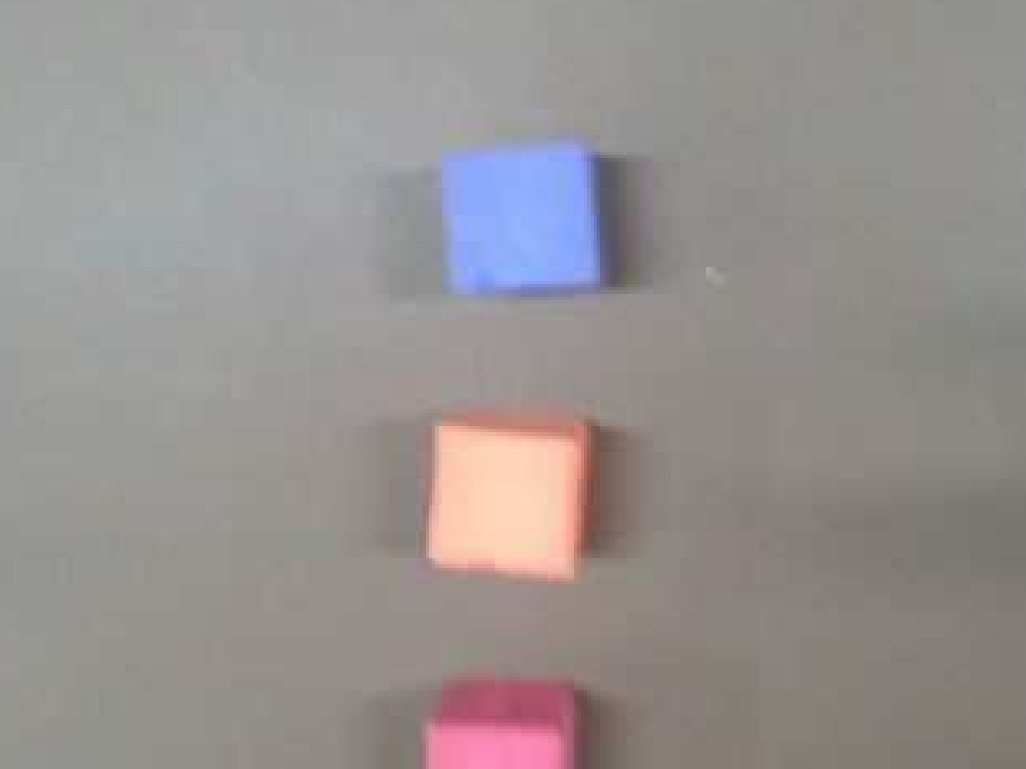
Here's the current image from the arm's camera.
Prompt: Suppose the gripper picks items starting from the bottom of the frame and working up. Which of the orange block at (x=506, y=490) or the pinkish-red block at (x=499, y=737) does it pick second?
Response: the orange block

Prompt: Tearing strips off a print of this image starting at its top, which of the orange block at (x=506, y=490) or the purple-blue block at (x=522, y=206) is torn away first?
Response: the purple-blue block

